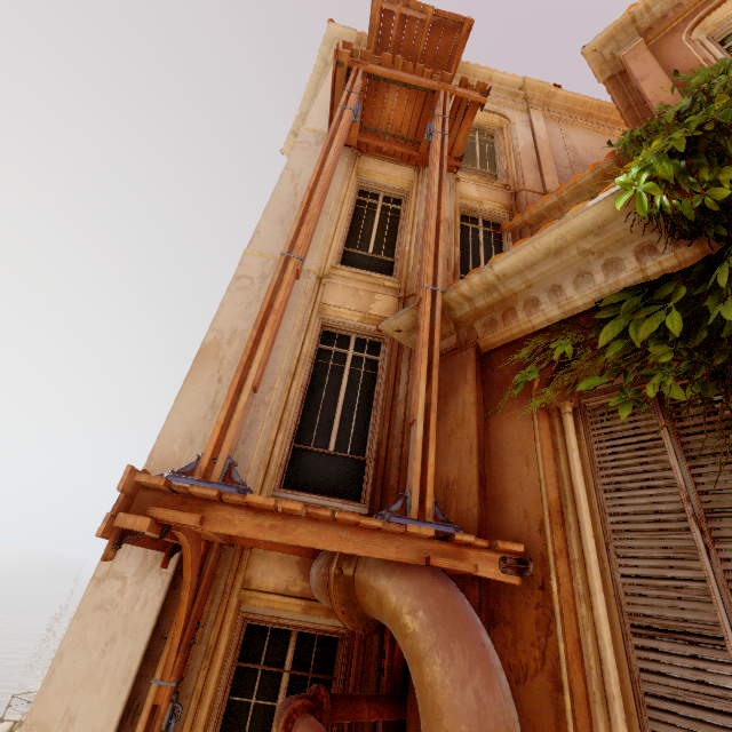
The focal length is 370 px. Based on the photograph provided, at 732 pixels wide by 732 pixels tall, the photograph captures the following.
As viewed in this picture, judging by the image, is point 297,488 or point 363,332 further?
point 363,332

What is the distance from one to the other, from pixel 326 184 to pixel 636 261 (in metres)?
3.43

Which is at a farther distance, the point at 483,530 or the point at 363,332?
the point at 363,332

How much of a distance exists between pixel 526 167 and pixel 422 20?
4129 millimetres

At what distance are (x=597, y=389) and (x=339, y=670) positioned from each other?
3.69 meters

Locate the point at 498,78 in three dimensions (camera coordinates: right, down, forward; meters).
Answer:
(3.62, -7.88, 10.03)

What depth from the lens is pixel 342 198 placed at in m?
7.05

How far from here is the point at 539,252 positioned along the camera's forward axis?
3.42 meters

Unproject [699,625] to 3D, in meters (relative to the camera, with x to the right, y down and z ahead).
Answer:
(1.98, 1.54, 2.17)

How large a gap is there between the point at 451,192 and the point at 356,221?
2105 mm

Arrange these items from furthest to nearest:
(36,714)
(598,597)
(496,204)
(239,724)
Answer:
(496,204), (239,724), (36,714), (598,597)

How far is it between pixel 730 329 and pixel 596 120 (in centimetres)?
1126

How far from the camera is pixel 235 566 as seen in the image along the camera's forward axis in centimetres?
372

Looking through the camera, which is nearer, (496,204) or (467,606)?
(467,606)

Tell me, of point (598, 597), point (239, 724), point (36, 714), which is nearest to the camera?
point (598, 597)

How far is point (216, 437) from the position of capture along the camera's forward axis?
2.74 m

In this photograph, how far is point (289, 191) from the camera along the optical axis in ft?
21.5

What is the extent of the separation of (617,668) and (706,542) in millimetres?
976

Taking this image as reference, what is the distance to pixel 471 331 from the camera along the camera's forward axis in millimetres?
4180

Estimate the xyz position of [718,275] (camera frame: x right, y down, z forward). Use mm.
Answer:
(2412, -622, 2502)

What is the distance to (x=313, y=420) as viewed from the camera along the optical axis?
5.03 meters

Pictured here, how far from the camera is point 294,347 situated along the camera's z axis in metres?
5.09

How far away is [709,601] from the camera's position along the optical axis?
7.50ft
